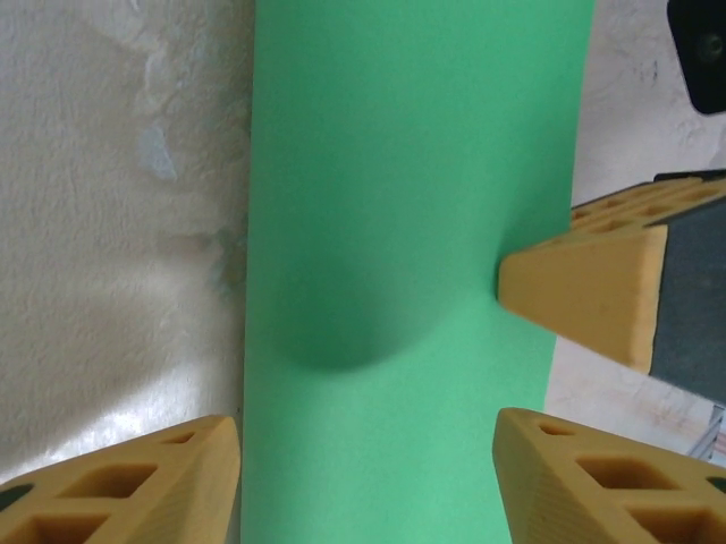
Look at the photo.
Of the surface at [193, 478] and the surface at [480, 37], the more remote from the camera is the surface at [480, 37].
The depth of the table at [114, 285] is ninety-five millimetres.
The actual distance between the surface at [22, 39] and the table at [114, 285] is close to forty-eight millimetres.
